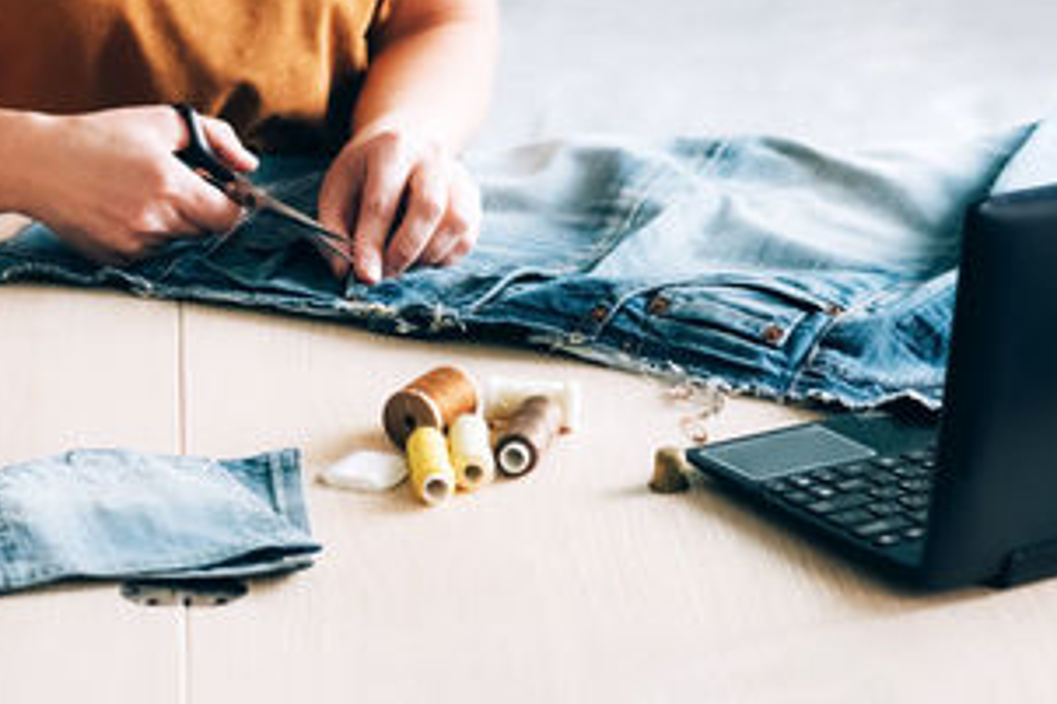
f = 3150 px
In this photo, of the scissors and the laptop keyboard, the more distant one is the scissors.
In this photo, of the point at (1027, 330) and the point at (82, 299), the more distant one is the point at (82, 299).
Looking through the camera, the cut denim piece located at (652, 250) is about 1.78 m away.
